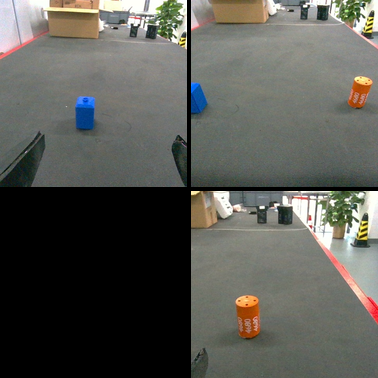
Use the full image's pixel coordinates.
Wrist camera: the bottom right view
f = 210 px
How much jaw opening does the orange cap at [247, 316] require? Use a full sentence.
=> The real width of the orange cap at [247, 316] is roughly 4.3 centimeters.
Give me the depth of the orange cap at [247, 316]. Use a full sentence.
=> By my estimate, the orange cap at [247, 316] is 39.8 centimeters from the camera.
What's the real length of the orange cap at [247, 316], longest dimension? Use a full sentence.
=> The overall length of the orange cap at [247, 316] works out to 8.6 centimeters.
